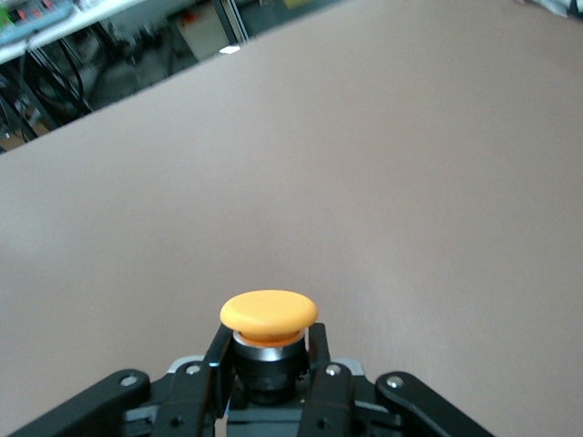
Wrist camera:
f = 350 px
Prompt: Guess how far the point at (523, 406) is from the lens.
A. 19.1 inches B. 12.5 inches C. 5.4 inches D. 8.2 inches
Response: D

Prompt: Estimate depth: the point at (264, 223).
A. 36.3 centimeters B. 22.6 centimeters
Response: A

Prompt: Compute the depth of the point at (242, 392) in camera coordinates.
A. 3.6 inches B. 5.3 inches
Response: B

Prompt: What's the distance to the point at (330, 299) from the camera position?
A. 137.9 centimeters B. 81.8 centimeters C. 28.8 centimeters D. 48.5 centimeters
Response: C

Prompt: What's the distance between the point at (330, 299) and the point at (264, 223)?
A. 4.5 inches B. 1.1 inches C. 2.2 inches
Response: A

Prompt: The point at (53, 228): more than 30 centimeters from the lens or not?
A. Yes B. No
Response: A

